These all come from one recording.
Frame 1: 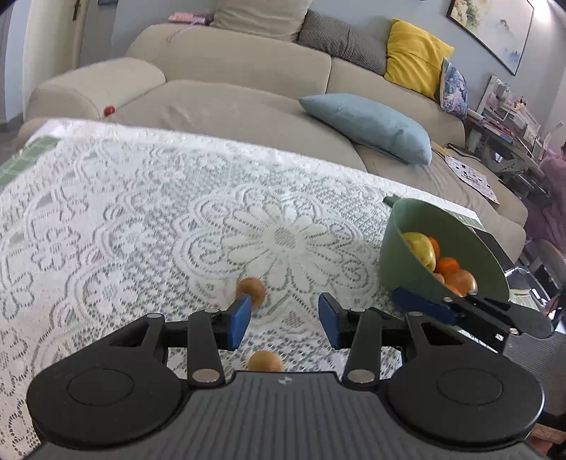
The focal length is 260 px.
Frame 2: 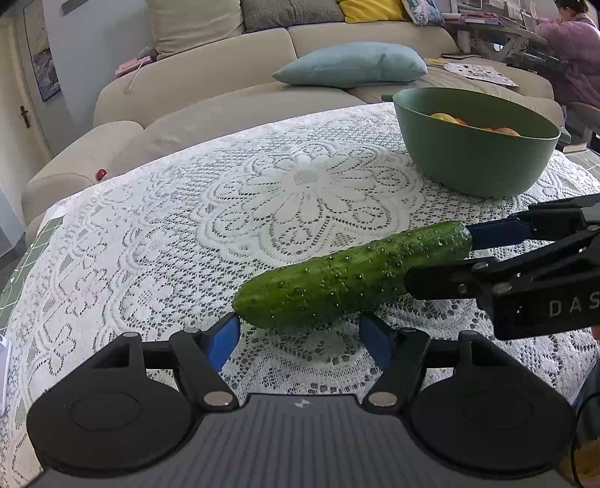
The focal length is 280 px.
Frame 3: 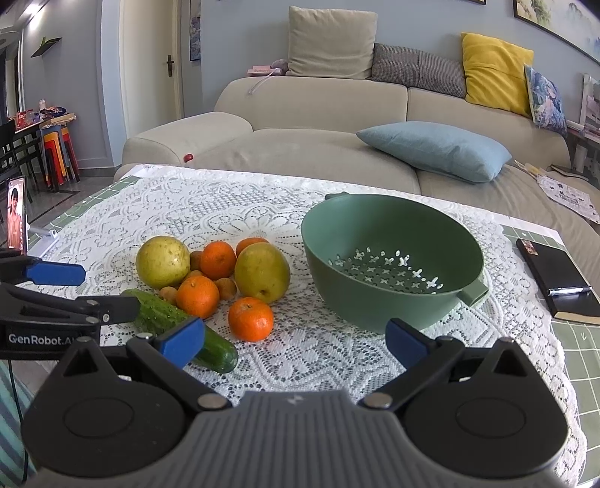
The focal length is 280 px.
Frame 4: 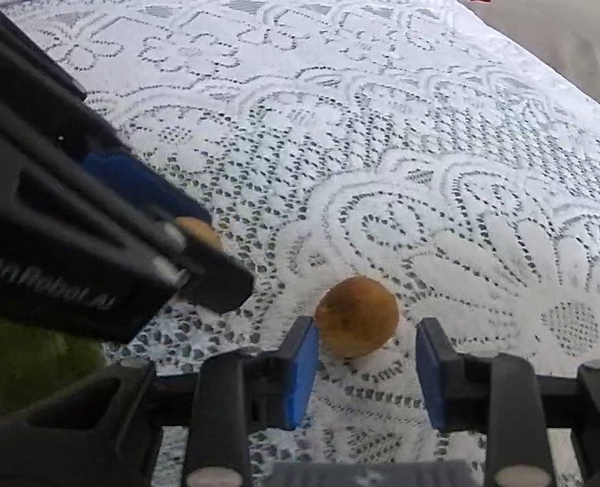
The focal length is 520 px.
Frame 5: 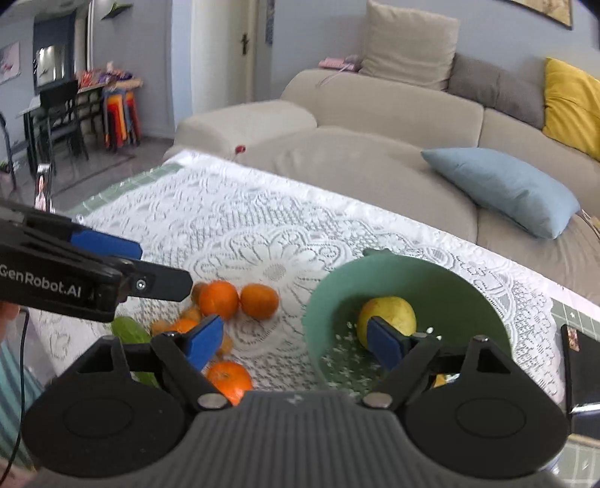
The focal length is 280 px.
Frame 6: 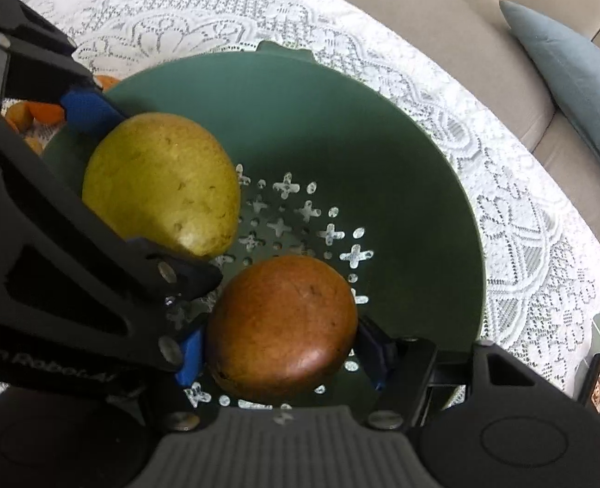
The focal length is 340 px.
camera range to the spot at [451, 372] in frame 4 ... 10.0 cm
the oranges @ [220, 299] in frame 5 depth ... 28.9 cm
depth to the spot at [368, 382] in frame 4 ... 17.7 cm
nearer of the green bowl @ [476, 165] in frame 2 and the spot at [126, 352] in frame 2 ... the spot at [126, 352] in frame 2
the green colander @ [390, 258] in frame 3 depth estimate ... 37.2 cm
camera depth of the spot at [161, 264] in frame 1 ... 24.2 cm
